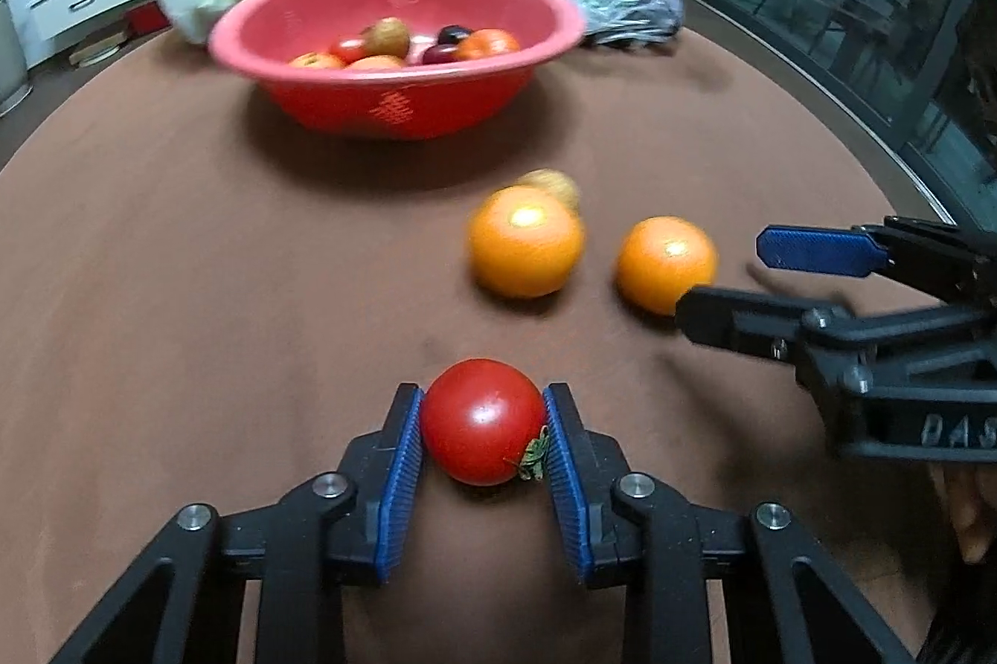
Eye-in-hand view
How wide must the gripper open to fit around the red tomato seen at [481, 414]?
About 3.0 cm
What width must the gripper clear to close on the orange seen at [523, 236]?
About 3.6 cm
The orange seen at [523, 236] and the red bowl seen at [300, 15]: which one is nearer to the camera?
The orange
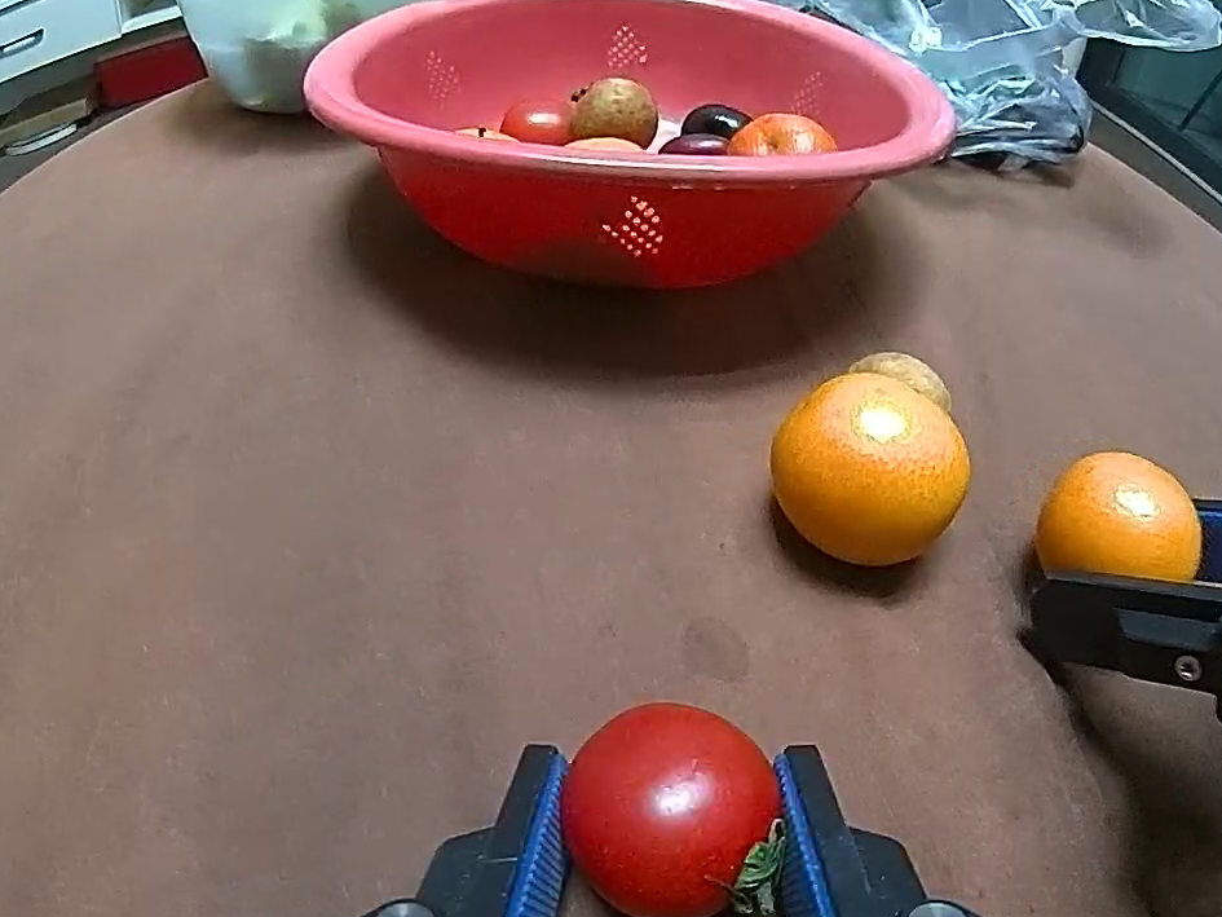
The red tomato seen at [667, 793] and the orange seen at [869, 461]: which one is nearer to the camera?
The red tomato
